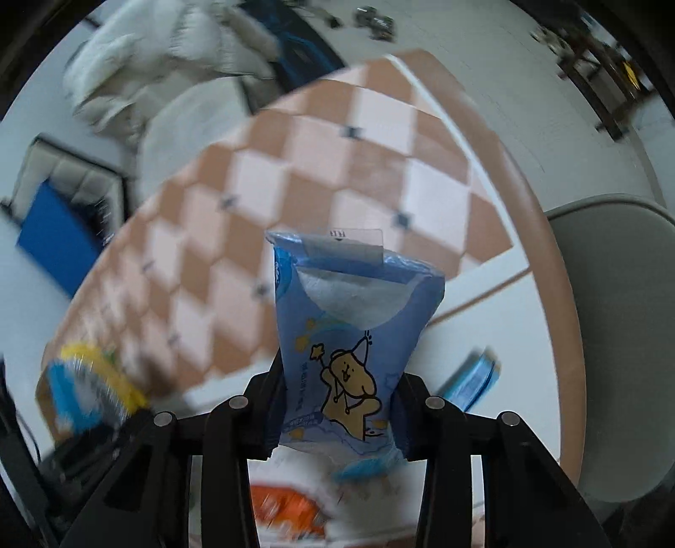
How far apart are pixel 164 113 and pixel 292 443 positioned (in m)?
0.900

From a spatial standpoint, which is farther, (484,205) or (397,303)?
(484,205)

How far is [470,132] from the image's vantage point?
147 mm

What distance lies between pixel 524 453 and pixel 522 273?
0.450 feet

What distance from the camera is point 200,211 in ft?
0.618

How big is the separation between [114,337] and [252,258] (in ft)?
0.733

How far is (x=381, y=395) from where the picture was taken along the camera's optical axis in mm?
87

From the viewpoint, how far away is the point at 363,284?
3.20 inches

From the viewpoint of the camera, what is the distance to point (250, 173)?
179mm

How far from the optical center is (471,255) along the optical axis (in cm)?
15.4

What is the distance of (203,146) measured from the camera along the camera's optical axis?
511mm

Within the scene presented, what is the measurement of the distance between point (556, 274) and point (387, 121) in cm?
16.8

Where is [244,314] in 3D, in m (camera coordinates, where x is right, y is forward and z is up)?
(-0.068, 0.186, -0.022)

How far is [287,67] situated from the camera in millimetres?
748

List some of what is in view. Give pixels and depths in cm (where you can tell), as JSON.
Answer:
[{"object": "grey chair", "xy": [624, 337]}, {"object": "blue wrapper", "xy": [472, 379], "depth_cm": 15.4}]

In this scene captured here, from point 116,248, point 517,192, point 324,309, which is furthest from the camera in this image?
point 116,248

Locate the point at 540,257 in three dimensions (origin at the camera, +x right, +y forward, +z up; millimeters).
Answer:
(147, 143, 20)

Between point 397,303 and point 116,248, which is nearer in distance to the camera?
point 397,303
